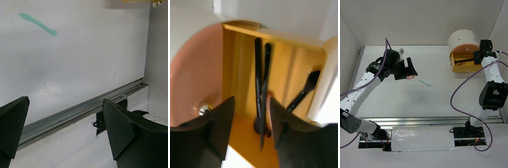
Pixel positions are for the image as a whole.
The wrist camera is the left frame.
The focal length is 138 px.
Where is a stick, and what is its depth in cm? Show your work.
Pixel: (37, 23)
Edges: (20, 13), (56, 34)
Size in the image = √((56 - 20)² + (34 - 13)²) = 42 px
Actual size ≈ 10.7 cm
Distance from the camera = focal length × actual size / size in the image = 138 × 10.7 / 42 = 35.2 cm
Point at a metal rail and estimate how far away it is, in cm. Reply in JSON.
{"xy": [80, 110], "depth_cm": 52.6}
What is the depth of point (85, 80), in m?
0.497
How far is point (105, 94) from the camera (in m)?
0.589
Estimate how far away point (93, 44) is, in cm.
47.8
